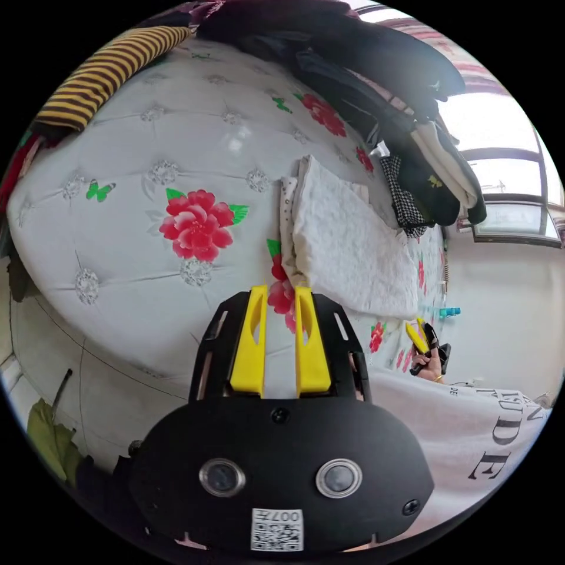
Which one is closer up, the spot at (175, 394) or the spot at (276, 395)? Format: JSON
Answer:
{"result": "spot at (175, 394)"}
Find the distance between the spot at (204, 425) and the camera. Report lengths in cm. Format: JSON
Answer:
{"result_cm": 4.0}
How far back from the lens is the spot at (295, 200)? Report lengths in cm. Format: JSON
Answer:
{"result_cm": 21.6}
